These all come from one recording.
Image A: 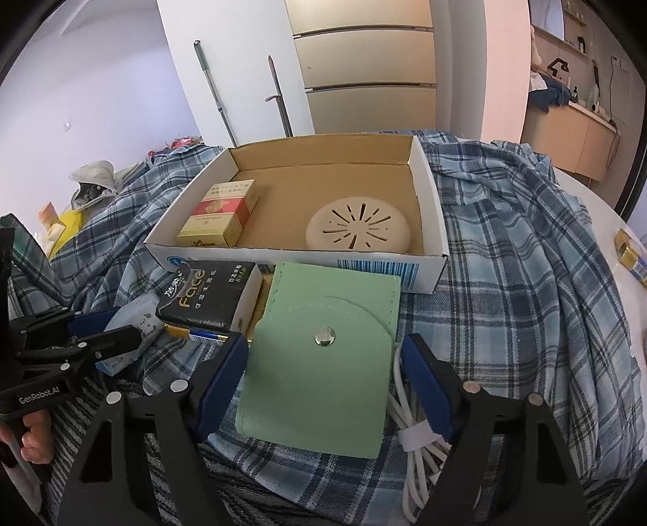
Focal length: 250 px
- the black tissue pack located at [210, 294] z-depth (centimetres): 13.4
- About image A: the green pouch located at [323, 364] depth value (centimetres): 11.0
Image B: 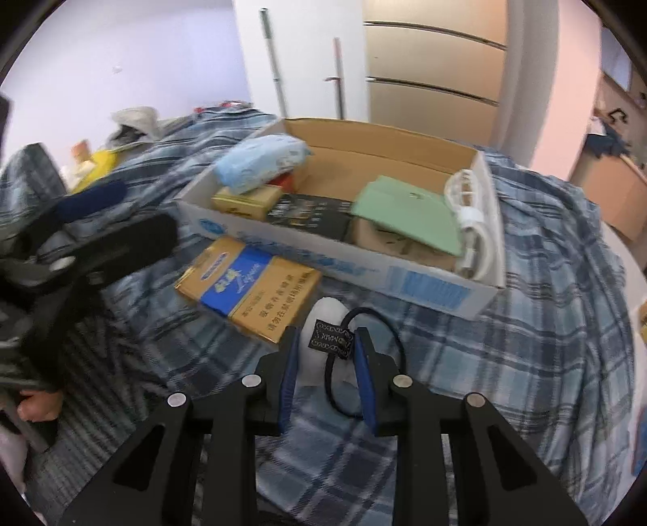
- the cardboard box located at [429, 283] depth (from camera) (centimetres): 12.9
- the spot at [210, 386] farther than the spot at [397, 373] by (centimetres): 4.1
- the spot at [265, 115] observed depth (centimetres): 36.3
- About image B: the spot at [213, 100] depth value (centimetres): 233.5
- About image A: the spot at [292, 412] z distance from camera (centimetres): 10.0
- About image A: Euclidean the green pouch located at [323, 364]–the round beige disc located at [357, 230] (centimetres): 10.9
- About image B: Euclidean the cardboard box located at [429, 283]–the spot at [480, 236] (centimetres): 5.4
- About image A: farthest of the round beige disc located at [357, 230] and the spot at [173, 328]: round beige disc located at [357, 230]
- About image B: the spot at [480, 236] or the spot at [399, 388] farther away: spot at [480, 236]
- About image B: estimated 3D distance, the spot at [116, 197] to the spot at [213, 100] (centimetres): 325.4
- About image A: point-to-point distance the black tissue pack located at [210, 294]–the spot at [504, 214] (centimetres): 26.0
